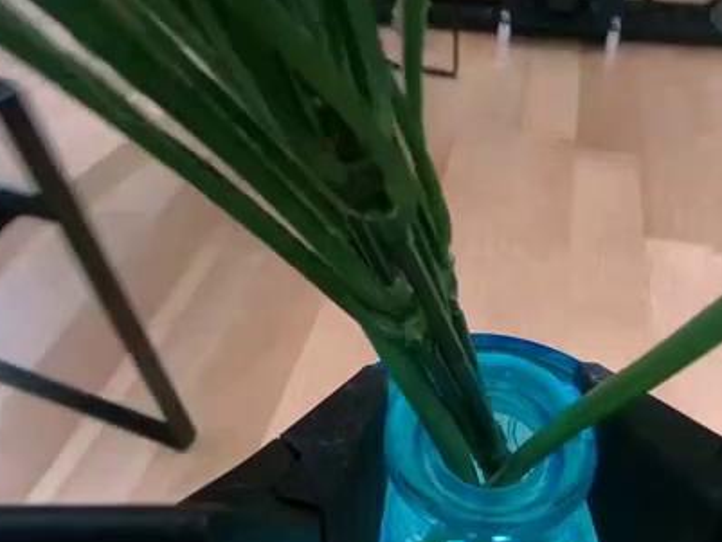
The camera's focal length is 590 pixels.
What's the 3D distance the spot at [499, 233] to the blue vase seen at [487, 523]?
Just about 31.5 cm.
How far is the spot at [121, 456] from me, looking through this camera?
Looks like 29.0 cm.
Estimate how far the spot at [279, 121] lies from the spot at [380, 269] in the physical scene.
It comes to 2.4 cm.
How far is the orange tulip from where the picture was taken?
I can't tell, because I don't see any orange tulip.
